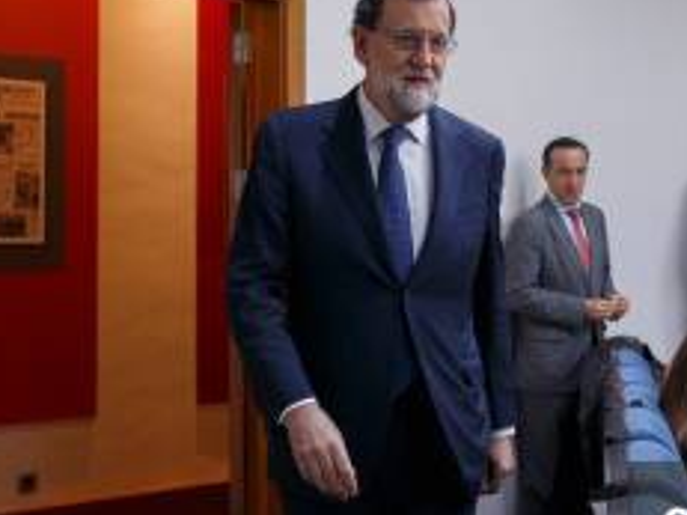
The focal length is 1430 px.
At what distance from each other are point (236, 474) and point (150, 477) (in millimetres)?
2153

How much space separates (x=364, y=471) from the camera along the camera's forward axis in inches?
88.0

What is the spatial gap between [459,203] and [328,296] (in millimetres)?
262

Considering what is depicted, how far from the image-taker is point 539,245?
16.0ft

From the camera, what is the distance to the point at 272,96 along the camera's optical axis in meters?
3.90

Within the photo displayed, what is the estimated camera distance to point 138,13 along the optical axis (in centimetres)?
597

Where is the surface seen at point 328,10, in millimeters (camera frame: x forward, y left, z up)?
(4113, 38, 695)

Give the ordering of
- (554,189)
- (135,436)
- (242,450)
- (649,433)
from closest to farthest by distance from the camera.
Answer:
(649,433) → (242,450) → (554,189) → (135,436)

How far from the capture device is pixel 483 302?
240 centimetres

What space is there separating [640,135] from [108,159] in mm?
2129

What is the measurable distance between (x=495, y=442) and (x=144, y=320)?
3.82 m

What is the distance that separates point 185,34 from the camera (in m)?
6.10

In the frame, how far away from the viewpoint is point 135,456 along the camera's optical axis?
5943 millimetres

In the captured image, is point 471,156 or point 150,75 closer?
point 471,156

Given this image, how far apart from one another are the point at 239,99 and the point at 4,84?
1.89m

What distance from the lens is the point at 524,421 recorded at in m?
4.94

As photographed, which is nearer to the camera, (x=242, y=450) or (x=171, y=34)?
(x=242, y=450)

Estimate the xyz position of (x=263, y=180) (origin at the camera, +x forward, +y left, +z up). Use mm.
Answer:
(2328, 127, 123)

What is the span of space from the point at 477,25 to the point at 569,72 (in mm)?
666

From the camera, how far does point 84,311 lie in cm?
580

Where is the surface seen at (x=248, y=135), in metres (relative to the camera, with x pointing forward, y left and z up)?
(3.95, 0.25, 0.33)

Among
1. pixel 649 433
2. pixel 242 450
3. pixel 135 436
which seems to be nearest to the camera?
pixel 649 433
